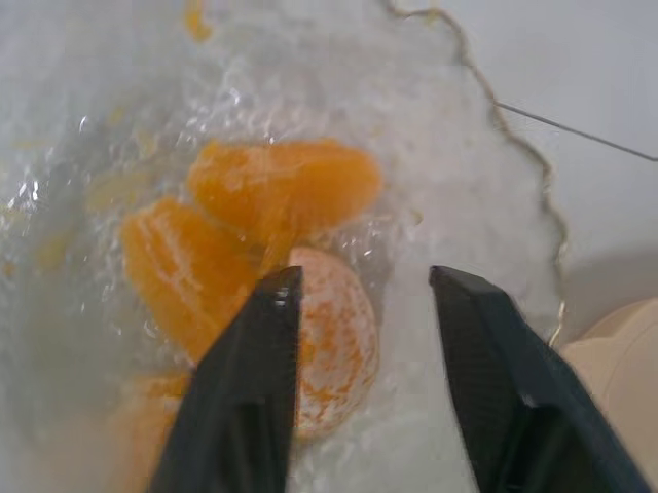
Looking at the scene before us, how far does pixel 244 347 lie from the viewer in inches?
2.82

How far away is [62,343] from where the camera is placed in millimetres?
133

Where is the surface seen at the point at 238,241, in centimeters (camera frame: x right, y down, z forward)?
(-3.0, -0.3, 13.4)

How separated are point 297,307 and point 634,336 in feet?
0.38

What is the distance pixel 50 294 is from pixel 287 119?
10.5cm

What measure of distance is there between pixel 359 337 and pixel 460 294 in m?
0.06

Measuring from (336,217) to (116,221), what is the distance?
0.253 ft

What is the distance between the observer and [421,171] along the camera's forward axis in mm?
161

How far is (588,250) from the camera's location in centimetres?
16.1

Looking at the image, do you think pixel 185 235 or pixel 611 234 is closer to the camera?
pixel 185 235

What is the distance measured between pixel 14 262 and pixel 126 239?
0.04 m

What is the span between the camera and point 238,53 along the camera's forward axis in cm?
15.7

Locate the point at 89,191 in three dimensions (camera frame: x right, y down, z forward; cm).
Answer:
(-8.4, -2.1, 14.1)

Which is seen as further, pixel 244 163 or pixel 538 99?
pixel 538 99

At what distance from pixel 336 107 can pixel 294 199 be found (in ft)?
0.18

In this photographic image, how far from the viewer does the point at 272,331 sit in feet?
0.25

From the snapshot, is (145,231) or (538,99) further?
(538,99)

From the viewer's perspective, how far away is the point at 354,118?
0.16 m

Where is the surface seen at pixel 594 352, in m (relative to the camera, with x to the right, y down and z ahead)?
(0.088, 0.034, 0.133)

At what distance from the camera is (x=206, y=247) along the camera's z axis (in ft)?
0.42

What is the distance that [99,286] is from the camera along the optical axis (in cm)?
13.8
